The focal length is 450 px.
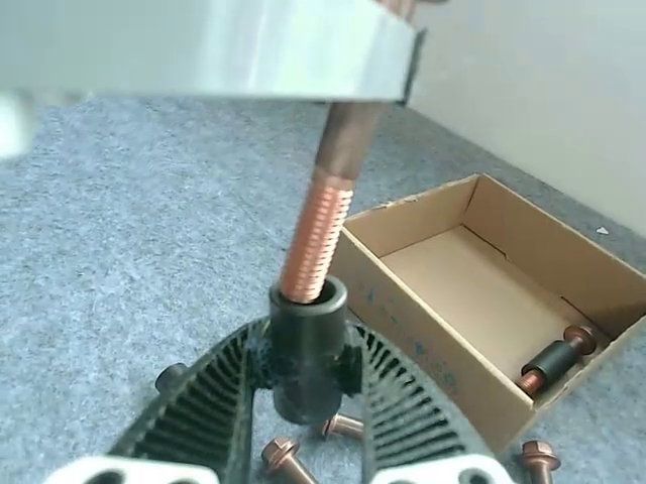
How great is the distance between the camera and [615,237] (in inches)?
16.56

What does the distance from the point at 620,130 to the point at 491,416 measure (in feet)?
1.078

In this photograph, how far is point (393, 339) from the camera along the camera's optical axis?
27.2 cm

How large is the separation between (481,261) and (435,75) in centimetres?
29.0

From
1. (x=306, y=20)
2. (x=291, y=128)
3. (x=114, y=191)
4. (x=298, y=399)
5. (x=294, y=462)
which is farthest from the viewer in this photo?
(x=291, y=128)

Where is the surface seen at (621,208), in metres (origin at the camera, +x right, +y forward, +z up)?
(0.275, 0.438, 0.033)

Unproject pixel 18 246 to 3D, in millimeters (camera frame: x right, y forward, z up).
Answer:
(-211, 305, -3)

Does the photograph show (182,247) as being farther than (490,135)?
No

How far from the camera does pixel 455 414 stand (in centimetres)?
8.8

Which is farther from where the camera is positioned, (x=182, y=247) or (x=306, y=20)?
(x=182, y=247)

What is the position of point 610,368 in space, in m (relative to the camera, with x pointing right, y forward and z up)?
(0.179, 0.297, -0.082)

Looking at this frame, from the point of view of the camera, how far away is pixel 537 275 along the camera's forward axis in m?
0.349

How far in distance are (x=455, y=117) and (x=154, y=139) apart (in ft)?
1.115

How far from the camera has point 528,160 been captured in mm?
494

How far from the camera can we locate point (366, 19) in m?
0.066

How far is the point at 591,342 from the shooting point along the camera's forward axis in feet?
0.947

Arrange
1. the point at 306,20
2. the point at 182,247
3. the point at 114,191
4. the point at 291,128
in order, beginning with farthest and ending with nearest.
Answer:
1. the point at 291,128
2. the point at 114,191
3. the point at 182,247
4. the point at 306,20

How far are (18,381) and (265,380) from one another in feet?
0.650

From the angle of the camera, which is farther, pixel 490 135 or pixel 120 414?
pixel 490 135

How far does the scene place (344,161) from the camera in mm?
88

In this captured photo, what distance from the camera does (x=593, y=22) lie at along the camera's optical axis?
41.0 centimetres

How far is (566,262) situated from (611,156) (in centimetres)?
17.1
